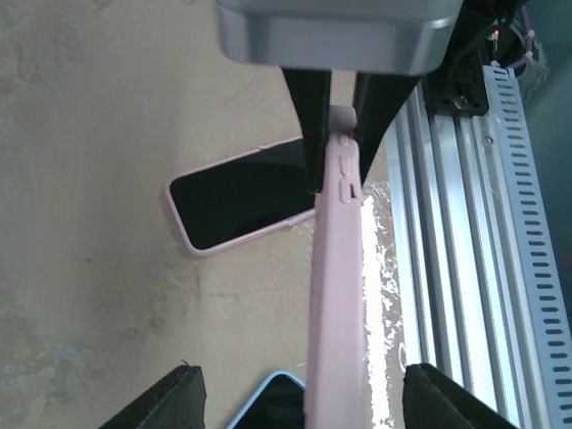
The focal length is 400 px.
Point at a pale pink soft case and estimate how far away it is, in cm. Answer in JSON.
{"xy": [334, 406], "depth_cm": 9.4}
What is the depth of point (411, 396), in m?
0.09
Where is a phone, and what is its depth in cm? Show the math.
Pixel: (232, 201)
Endpoints: (231, 159), (258, 236)
Size in pixels = √((258 − 231)² + (236 − 159)²) = 82 px
Real size ≈ 7.4 cm
Distance = focal length × real size / size in pixels = 400 × 7.4 / 82 = 36.1 cm
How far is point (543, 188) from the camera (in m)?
0.42
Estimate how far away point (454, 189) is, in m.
0.40
